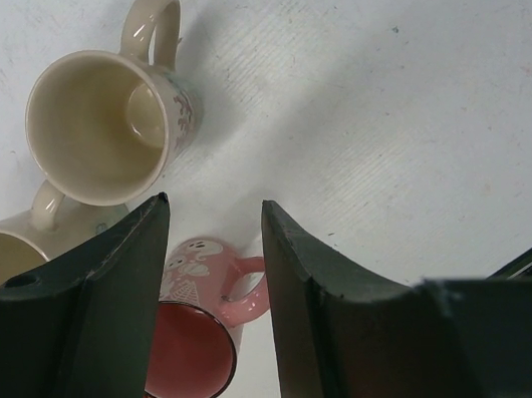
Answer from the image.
Prompt: The pink mug at x=198, y=333 is not as close as the cream mug at x=110, y=117 to which side edge of the photo, right or left?
Options: left | right
Response: left

Prompt: If the arm jogs its gripper a bit to the right in the camera image, does that move it toward or away from the cream mug at x=110, y=117?
Options: away from | toward
Response: away from

